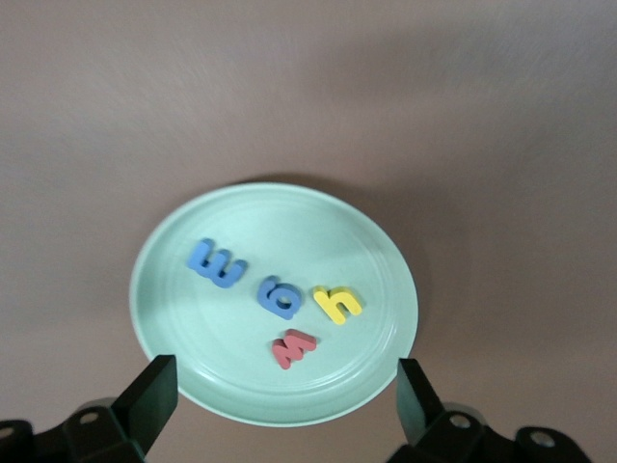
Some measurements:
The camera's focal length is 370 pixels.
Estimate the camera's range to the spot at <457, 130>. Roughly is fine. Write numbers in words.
twenty-four centimetres
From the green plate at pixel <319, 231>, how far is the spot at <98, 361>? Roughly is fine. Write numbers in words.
twenty-two centimetres
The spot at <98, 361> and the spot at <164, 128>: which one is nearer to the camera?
the spot at <164, 128>
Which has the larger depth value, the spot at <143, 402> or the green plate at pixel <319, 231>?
the green plate at pixel <319, 231>
